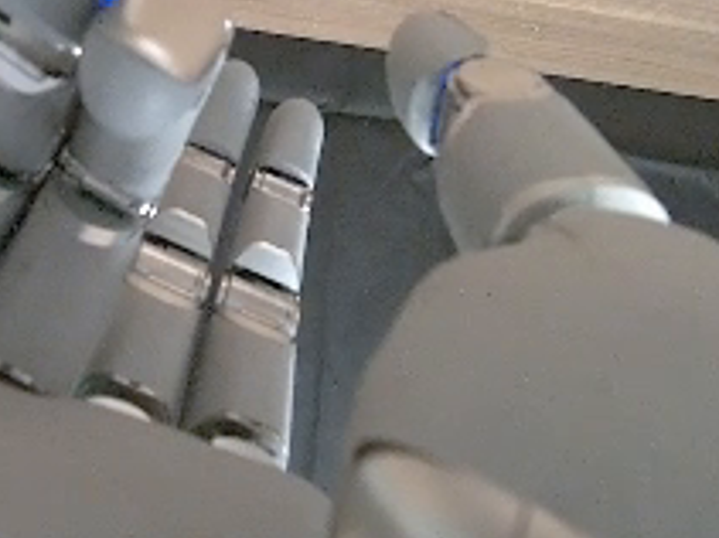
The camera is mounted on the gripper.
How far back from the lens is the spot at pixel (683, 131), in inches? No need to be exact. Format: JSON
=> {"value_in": 27}
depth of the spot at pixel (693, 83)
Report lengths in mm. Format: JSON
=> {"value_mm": 642}
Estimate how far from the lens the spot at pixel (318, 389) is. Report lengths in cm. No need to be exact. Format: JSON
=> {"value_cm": 63}
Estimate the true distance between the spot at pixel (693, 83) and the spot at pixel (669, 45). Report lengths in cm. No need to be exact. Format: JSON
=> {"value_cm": 11}
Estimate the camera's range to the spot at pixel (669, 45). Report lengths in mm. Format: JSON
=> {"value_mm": 549}
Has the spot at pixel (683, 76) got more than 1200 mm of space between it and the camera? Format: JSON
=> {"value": false}
